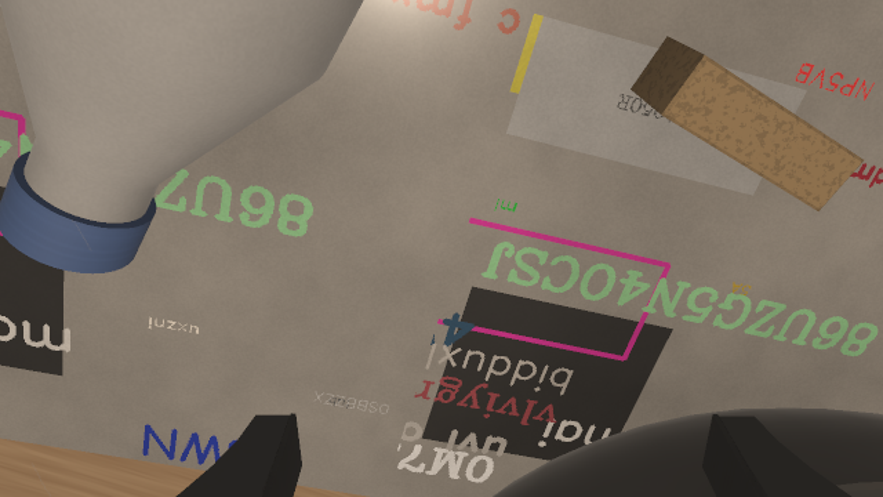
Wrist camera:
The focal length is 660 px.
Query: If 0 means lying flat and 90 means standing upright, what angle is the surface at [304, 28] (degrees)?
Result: 54 degrees.
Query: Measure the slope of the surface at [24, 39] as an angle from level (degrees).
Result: 41 degrees.
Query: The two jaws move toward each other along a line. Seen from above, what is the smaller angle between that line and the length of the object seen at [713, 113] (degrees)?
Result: 30 degrees.
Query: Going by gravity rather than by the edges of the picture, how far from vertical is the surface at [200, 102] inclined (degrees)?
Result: 46 degrees.
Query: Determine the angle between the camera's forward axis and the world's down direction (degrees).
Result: 27 degrees.
